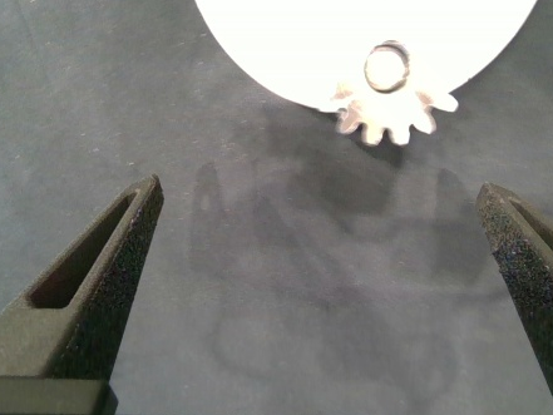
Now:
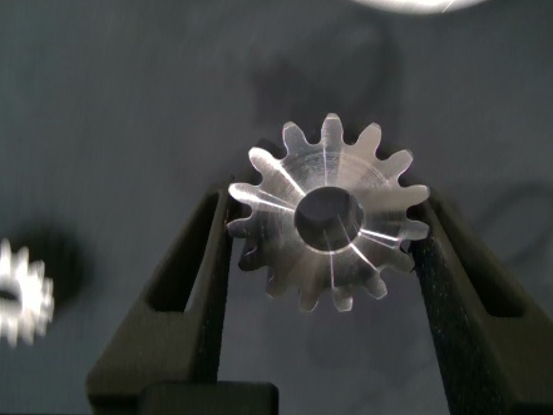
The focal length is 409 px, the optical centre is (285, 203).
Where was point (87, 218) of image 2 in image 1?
hidden
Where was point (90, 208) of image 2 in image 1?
hidden
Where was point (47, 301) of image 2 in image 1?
hidden
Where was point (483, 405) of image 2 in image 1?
on the gripper
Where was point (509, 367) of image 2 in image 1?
on the gripper
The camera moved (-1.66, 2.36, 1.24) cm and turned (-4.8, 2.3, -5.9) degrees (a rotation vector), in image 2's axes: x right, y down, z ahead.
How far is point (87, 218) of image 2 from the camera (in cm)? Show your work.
Match in image 1: hidden, so can't triangulate
Estimated depth ≈ 18.8 cm
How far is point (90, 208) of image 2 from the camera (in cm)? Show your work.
Match in image 1: hidden, so can't triangulate
Estimated depth ≈ 18.6 cm
